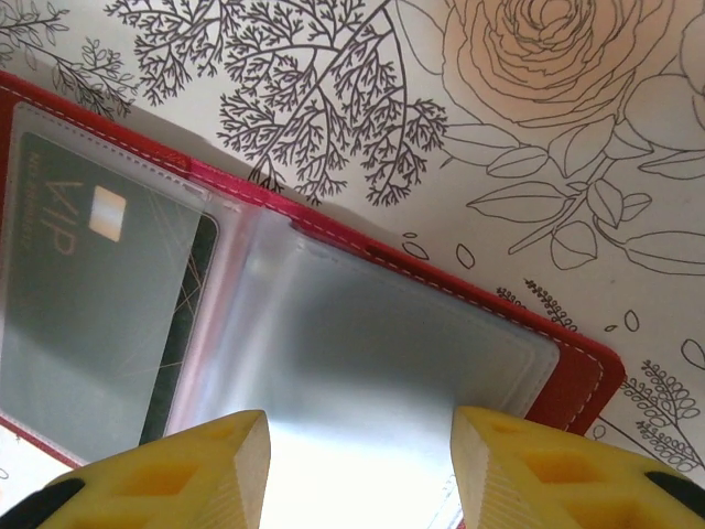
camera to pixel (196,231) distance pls 3.8 inches
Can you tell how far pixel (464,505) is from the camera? 3.4 inches
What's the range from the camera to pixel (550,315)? 3.5 inches
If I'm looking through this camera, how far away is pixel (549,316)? 3.5 inches
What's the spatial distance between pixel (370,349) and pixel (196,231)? 1.8 inches
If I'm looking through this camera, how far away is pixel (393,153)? 3.4 inches
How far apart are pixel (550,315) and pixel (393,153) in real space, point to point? 1.8 inches
